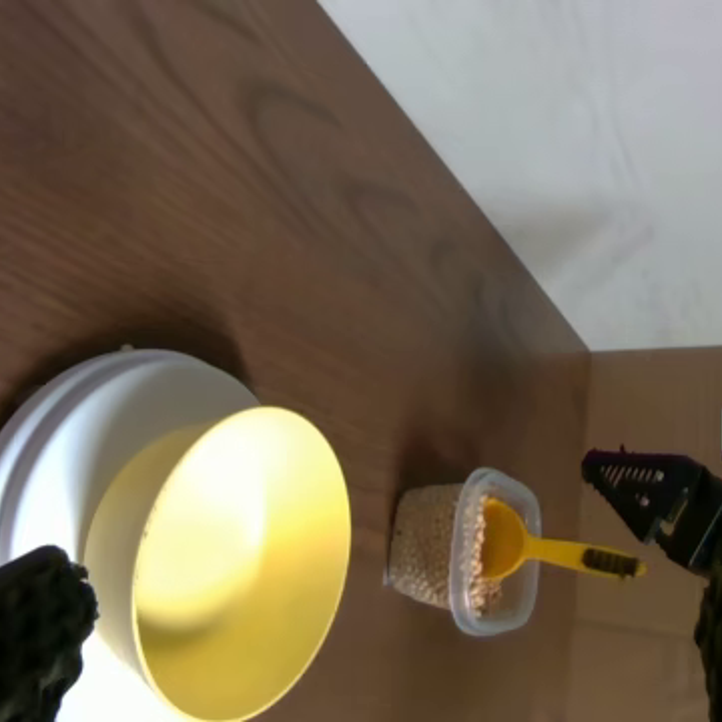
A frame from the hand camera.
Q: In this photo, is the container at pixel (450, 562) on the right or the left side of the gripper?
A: Right.
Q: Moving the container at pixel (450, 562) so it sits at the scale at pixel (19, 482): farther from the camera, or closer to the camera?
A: Closer.
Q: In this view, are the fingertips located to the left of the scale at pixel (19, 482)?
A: No.
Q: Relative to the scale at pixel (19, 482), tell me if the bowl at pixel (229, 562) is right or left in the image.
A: Right.
